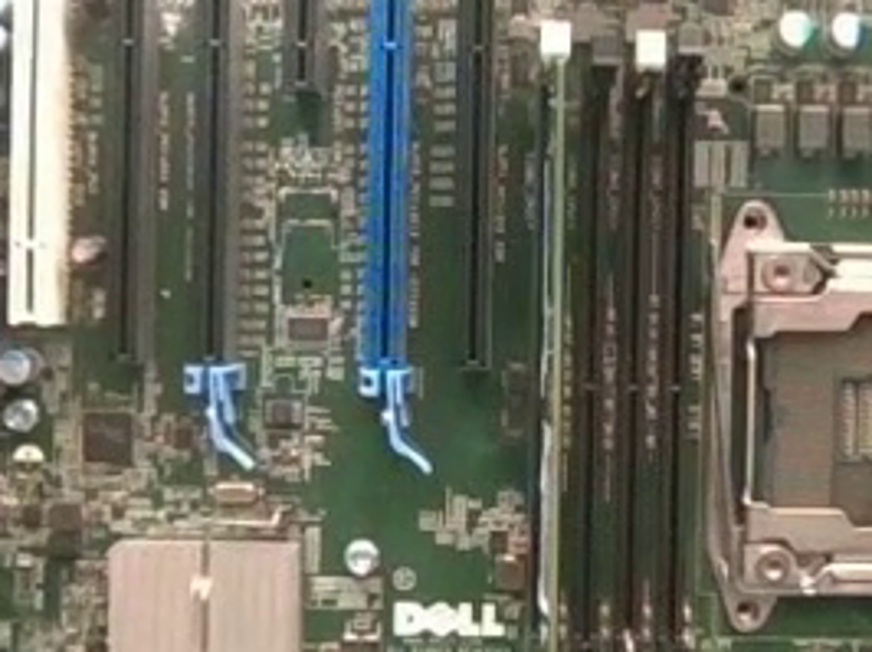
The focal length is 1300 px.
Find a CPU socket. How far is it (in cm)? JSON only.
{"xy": [853, 443], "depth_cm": 31.4}
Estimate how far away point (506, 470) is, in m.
0.316
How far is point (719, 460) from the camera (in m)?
0.315
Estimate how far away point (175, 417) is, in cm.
31.5
